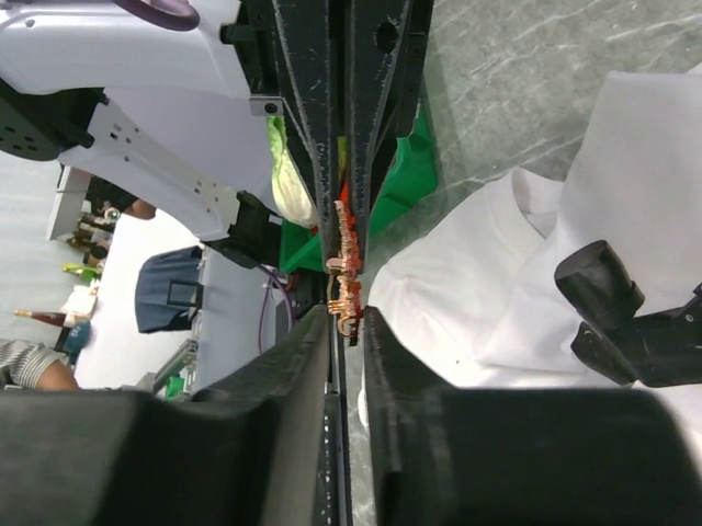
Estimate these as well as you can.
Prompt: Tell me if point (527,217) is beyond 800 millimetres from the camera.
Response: Nope

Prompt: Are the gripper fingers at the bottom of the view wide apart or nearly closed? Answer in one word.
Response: Closed

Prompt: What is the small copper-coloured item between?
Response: It is between the tips of the dark gripper fingers.

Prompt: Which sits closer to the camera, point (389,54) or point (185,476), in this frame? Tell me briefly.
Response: Should be point (185,476).

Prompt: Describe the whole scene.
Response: A wrist camera looks past dark gripper fingers holding a small copper-coloured, ornate item. White and black robot parts, a green container and white fabric on a grey marbled surface are around it. In the background on the left are a dark blue bag, some bottles and part of a person in striped clothing.

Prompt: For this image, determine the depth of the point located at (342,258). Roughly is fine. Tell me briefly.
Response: Estimated at 152 millimetres.

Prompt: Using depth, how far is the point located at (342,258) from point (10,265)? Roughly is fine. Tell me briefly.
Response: 2934 millimetres

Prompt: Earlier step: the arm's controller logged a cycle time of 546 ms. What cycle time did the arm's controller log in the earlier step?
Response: 546 ms

